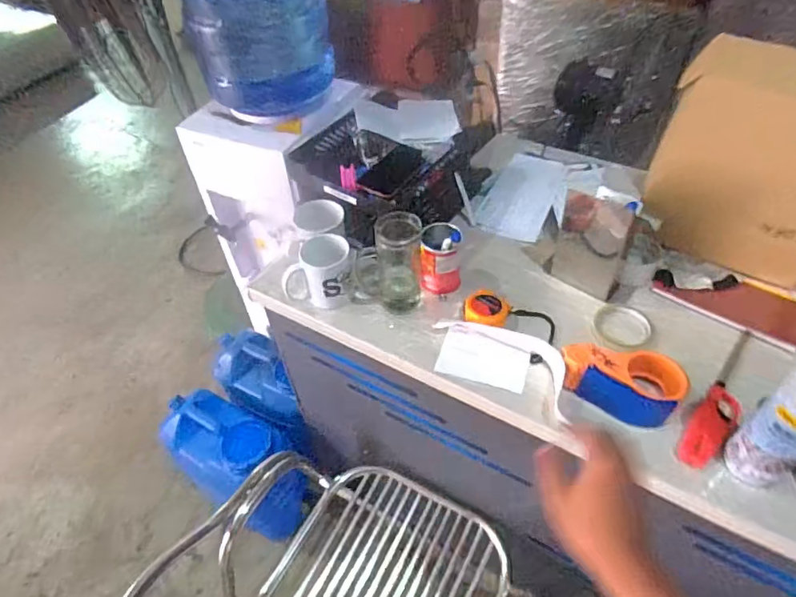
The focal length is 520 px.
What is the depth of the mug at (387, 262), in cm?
83.1
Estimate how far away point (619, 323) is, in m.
0.819
